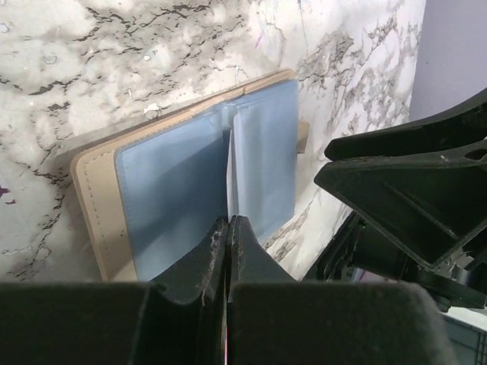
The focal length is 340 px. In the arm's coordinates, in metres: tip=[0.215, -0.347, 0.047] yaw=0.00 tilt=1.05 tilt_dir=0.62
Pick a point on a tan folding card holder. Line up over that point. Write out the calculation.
Tan folding card holder: pixel (92, 166)
Where the gripper would land: (193, 210)
Offset right in the picture: about -0.045 m
Offset up in the picture: about 0.034 m
Picture right, in the arm's axes = (cos(yaw), sin(yaw)) = (cos(0.00), sin(0.00)) = (1.000, 0.000)
Picture up, in the arm's axes = (-sin(yaw), cos(yaw)) = (0.000, 1.000)
Move = offset right * picture right + offset up * picture up = -0.045 * (1.000, 0.000) + 0.034 * (0.000, 1.000) = (-0.045, 0.034) m
Target = tip + move = (0.215, -0.347) + (-0.045, 0.034) = (0.170, -0.313) m
Length of the move = sqrt((-0.045)^2 + 0.034^2) = 0.056 m
Lined up before moving (within 0.02 m)? 0.056 >= 0.02, so no
